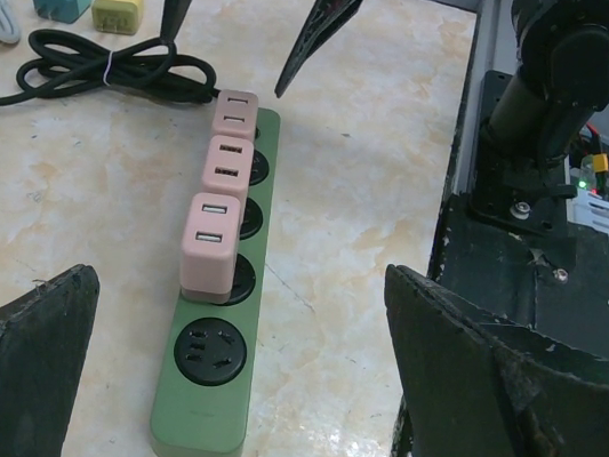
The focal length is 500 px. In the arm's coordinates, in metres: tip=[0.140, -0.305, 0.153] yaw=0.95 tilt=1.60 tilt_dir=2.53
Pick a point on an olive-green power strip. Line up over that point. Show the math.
Olive-green power strip: at (199, 416)
Going straight down, the gripper lands at: (225, 412)
Error right in the picture ≈ -0.013 m
Error up in the picture ≈ -0.003 m
Picture right, in the arm's axes = (cos(yaw), sin(yaw)) = (cos(0.95), sin(0.95)) = (0.582, 0.813)
Picture up, in the arm's axes = (-sin(yaw), cos(yaw)) = (-0.813, 0.582)
Move = error right × picture right + error up × picture up = -0.013 × (0.582, 0.813) + (-0.003) × (-0.813, 0.582) = (-0.005, -0.012) m
New position = tip + move = (0.140, -0.305) + (-0.005, -0.012) = (0.135, -0.317) m
Distance to move = √((-0.005)² + (-0.012)²) = 0.013 m
Lined up to begin with (within 0.02 m)? 0.013 < 0.02, so yes
